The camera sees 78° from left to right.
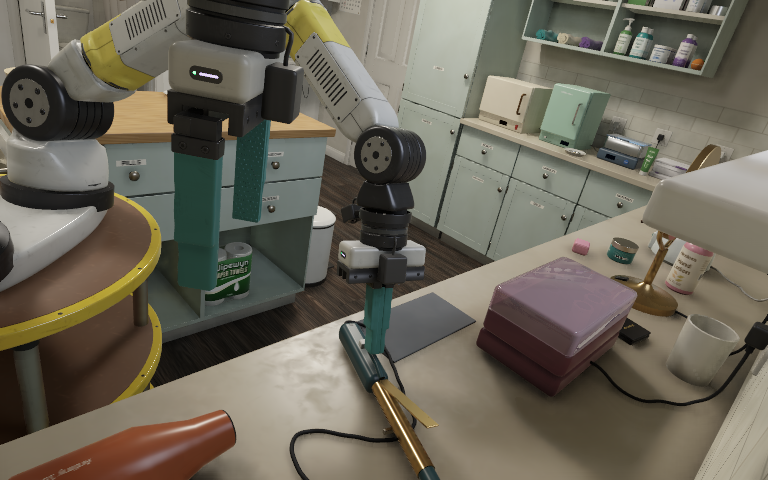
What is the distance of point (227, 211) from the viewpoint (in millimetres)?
1762

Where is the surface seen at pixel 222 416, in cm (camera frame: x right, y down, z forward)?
(-17.2, 18.8, 50.8)

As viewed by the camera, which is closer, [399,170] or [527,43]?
[399,170]

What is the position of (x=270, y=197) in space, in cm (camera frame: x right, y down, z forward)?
(-44.5, -16.7, 186.9)

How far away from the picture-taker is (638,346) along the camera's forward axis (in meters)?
0.913

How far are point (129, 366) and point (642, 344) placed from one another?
3.182 feet

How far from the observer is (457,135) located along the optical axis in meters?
3.010

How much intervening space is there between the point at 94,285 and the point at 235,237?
70.59 inches

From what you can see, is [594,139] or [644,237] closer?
[644,237]

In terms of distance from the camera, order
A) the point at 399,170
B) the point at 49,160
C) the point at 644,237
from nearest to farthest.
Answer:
the point at 399,170 < the point at 49,160 < the point at 644,237

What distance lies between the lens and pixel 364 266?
61.3 centimetres

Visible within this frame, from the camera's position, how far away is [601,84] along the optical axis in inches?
110.54

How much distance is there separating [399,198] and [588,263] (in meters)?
0.816

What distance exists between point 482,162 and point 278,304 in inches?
58.87

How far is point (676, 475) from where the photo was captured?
2.086 feet

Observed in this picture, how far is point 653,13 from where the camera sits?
2.463m

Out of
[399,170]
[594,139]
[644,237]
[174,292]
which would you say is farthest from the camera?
[594,139]

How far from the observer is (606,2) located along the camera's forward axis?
251.4cm

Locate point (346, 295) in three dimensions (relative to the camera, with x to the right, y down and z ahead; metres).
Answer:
(-0.195, 0.289, 2.484)

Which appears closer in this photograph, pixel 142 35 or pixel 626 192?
pixel 142 35

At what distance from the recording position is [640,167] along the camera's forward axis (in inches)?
99.04

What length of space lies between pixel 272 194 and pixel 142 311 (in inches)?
37.86

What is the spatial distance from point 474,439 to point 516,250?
233.1 centimetres
